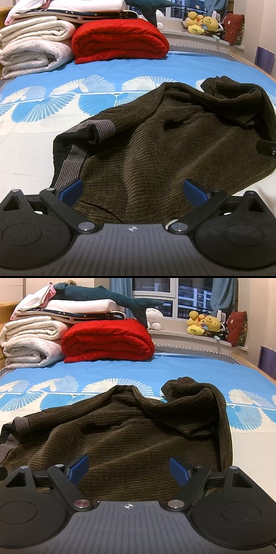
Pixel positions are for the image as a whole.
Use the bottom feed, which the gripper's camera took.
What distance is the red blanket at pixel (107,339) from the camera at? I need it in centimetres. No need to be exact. I'd say 82 centimetres.
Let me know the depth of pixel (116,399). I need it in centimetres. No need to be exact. 50 centimetres.
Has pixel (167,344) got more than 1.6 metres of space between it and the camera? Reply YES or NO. NO
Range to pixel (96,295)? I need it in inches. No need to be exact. Estimated at 33 inches.
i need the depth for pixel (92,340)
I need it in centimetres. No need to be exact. That's 81 centimetres.
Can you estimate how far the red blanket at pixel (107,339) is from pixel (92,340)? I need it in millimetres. Approximately 93 millimetres.
